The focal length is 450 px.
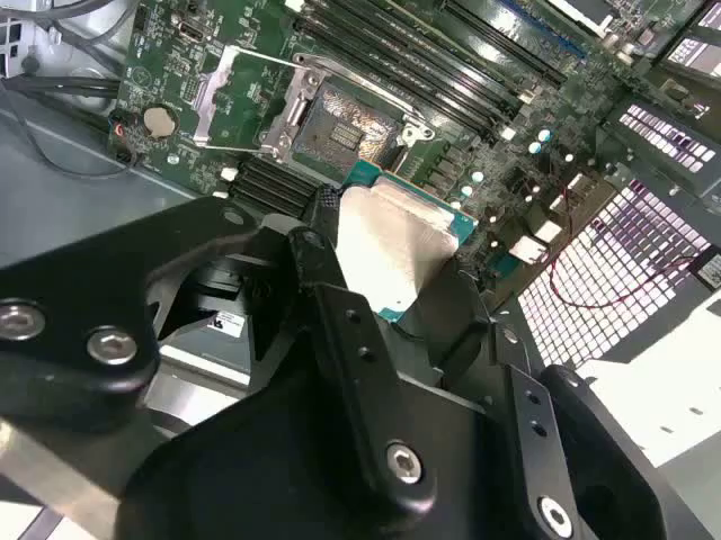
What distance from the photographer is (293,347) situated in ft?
0.296

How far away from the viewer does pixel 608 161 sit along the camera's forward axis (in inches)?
11.62

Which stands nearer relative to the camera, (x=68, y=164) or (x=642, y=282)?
(x=642, y=282)

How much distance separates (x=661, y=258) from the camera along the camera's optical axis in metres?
0.233

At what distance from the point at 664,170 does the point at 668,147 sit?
0.042 feet

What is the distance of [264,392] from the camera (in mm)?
73

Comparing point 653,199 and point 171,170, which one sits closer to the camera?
point 653,199

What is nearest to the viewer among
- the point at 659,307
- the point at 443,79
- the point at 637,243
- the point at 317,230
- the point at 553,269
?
the point at 317,230

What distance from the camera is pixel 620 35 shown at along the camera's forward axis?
0.837 ft

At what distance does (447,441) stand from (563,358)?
0.220 metres

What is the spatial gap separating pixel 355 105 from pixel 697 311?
0.217 metres

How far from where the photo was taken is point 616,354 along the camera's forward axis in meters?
0.233

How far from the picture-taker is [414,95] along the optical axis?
0.282 m

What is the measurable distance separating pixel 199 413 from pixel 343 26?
1.058 ft

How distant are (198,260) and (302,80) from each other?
0.712ft

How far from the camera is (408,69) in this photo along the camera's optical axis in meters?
0.274

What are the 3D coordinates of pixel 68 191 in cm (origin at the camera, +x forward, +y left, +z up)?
(26.6, 17.4, 4.6)

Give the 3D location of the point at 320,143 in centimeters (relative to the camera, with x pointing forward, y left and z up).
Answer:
(30.0, 2.5, 8.4)

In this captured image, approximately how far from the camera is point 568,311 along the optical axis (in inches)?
10.97

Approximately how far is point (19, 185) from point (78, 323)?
0.819 feet

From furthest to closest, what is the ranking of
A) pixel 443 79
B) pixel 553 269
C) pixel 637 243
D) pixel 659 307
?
pixel 553 269 → pixel 443 79 → pixel 637 243 → pixel 659 307

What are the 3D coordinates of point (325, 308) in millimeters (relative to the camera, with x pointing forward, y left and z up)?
(84, 6, -8)
